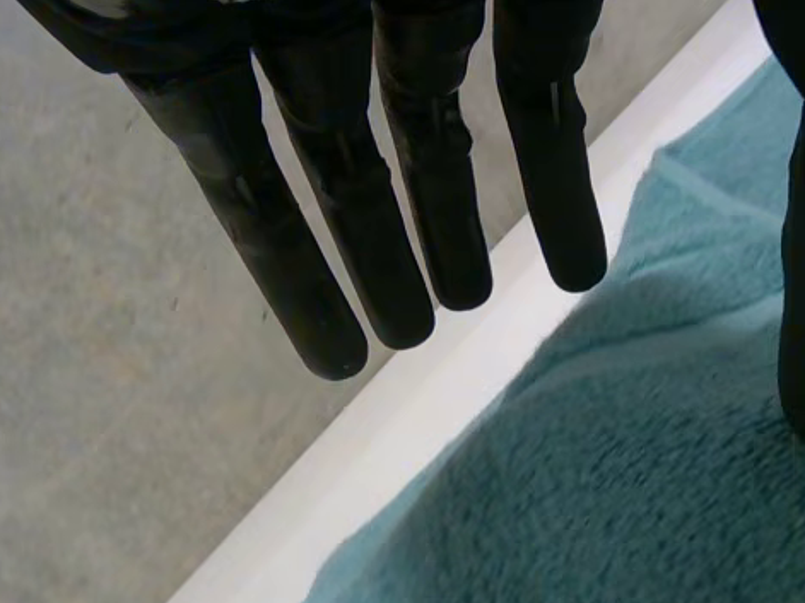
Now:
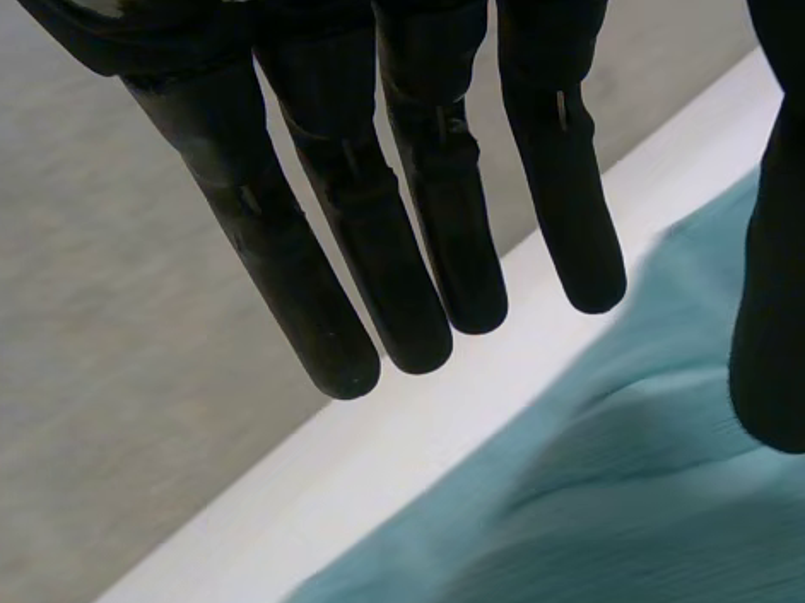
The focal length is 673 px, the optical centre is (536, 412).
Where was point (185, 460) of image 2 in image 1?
[227, 465]
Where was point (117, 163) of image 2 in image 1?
[125, 183]
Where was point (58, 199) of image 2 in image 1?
[75, 225]
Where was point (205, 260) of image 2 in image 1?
[222, 267]
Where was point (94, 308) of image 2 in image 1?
[122, 326]
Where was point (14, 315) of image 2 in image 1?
[49, 342]
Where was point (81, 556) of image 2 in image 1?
[141, 568]
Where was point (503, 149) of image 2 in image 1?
[499, 121]
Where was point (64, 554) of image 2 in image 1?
[125, 567]
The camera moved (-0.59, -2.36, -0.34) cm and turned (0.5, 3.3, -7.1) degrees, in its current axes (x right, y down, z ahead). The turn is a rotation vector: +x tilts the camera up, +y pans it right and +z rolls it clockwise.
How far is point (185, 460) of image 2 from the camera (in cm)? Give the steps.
Match in image 1: (227, 465)
Lens distortion: small
Corrected for the turn = (227, 465) rotated by (-0.5, -3.3, 7.1) degrees = (174, 430)
Disparity in y = 430 - 460 = -30 px
Pixels from centre = 430 - 412 = 18 px
Depth = (focal length · move down - pixels from centre · move ahead) / disparity = (673 · (-2.36) - 18 · (-0.34)) / (-30) = (-1588.28 - (-6.12)) / (-30) = -1582.16 / (-30) = 52.7 cm
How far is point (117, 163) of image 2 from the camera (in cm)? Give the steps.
Match in image 1: (125, 183)
Lens distortion: small
Corrected for the turn = (125, 183) rotated by (-0.5, -3.3, 7.1) degrees = (104, 128)
Disparity in y = 128 - 163 = -35 px
Pixels from centre = 128 - 412 = -284 px
Depth = (focal length · move down - pixels from centre · move ahead) / disparity = (673 · (-2.36) - (-284) · (-0.34)) / (-35) = (-1588.28 - 96.56) / (-35) = -1684.84 / (-35) = 48.1 cm
